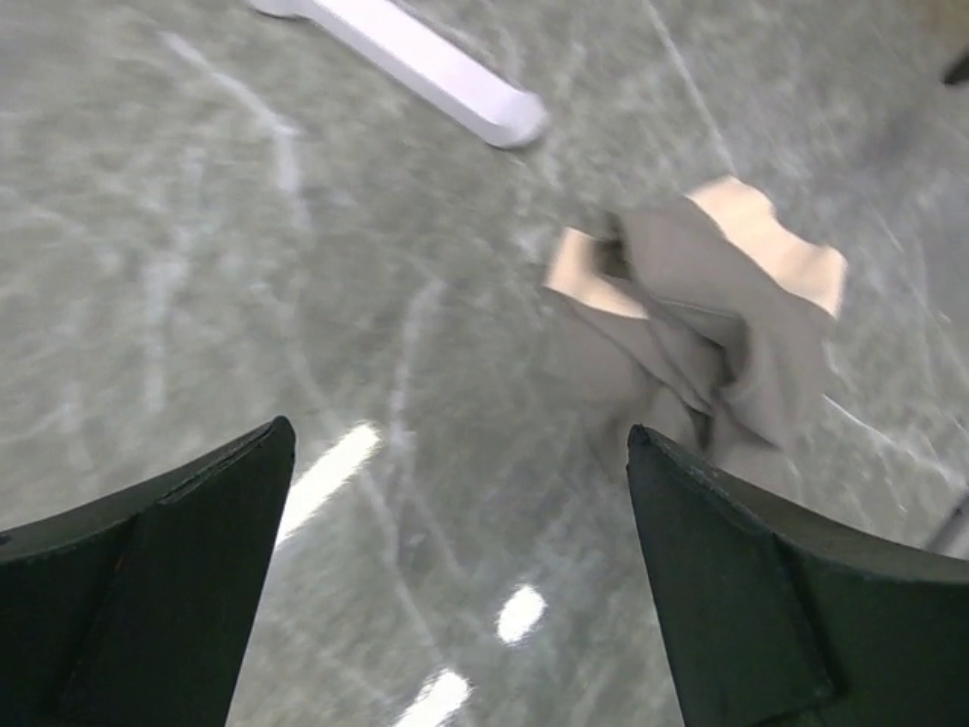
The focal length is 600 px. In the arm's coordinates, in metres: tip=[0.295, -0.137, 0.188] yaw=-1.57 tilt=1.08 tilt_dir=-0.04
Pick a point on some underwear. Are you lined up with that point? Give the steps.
Underwear: at (710, 318)
Where the gripper would land if lowered vertically: (445, 463)
Error right in the image ≈ 0.143 m
Error up in the image ≈ 0.080 m
Image right, in the arm's axes = (cos(yaw), sin(yaw)) = (cos(-1.57), sin(-1.57)) = (0.001, -1.000)
Image up, in the arm's axes = (-sin(yaw), cos(yaw)) = (1.000, 0.001)
Move = error right × image right + error up × image up = 0.143 × (0.001, -1.000) + 0.080 × (1.000, 0.001) = (0.080, -0.143) m
Goal = tip + move = (0.295, -0.137) + (0.080, -0.143) = (0.375, -0.280) m
Length of the move = √(0.080² + (-0.143)²) = 0.164 m
Lined up (within 0.02 m)? 0.164 ≥ 0.02, so no
